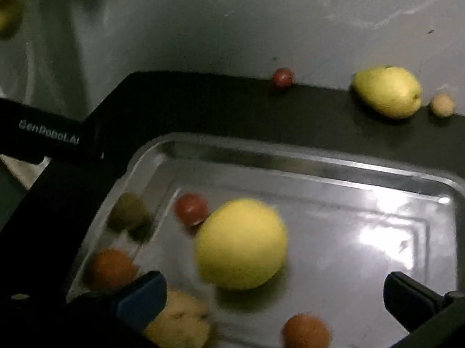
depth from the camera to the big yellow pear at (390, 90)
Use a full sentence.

Measured from the camera, the big yellow pear at (390, 90) is 28.3 centimetres away.

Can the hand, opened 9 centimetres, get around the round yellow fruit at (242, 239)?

yep

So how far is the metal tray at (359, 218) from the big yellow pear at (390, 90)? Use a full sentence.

The real-world distance between the metal tray at (359, 218) and the big yellow pear at (390, 90) is approximately 12.1 centimetres.

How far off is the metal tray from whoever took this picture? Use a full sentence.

By my estimate, the metal tray is 25.6 centimetres from the camera.

